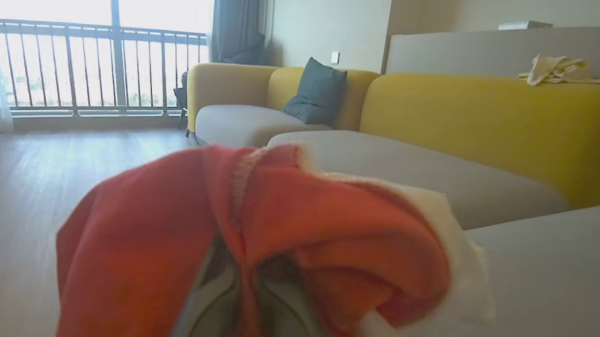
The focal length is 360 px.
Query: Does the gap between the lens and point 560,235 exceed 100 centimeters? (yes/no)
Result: No
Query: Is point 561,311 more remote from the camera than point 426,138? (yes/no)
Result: No
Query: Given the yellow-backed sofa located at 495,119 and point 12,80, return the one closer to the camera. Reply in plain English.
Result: In the comparison between the yellow-backed sofa located at 495,119 and point 12,80, the closer to the camera is the yellow-backed sofa located at 495,119.
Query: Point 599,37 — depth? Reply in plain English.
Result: Point 599,37 is at a depth of 138 centimeters.
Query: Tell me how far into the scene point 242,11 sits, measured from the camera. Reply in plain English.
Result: The camera is separated from point 242,11 by 352 centimeters.
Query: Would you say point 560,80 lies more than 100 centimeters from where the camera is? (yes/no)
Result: Yes
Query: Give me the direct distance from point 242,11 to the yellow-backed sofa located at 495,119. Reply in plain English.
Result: The distance from point 242,11 to the yellow-backed sofa located at 495,119 is 280 centimeters.
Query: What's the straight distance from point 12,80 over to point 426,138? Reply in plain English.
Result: The estimated distance from point 426,138 to point 12,80 is 324 centimeters.
